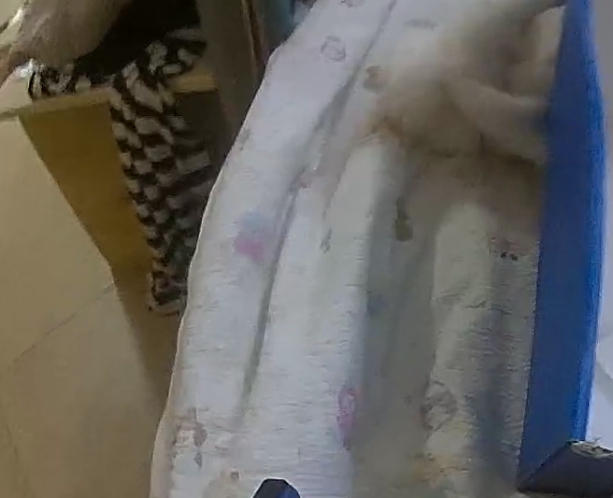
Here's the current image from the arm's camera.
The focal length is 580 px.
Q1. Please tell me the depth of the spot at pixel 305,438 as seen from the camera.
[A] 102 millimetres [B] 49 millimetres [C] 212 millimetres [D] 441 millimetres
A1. C

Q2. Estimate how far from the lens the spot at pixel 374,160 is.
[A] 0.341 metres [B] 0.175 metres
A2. A

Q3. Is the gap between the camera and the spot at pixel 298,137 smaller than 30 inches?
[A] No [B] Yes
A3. B

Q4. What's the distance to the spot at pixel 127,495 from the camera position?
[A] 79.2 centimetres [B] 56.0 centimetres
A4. A

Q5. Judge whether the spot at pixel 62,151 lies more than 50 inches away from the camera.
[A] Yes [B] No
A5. B

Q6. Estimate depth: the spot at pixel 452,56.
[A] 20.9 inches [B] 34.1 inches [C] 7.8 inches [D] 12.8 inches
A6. D

